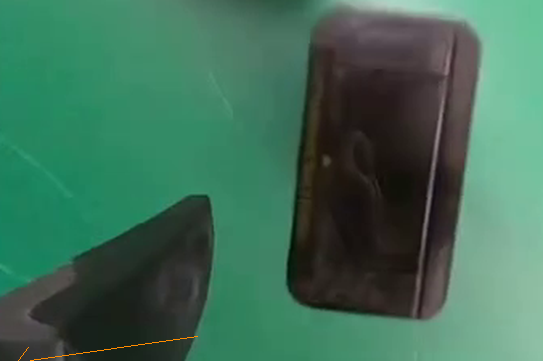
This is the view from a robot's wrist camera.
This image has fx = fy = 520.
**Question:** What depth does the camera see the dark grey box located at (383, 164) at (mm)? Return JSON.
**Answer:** {"result_mm": 96}

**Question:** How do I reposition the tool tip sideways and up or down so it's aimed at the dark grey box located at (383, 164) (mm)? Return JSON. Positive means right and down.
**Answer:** {"right_mm": -3, "down_mm": -16}

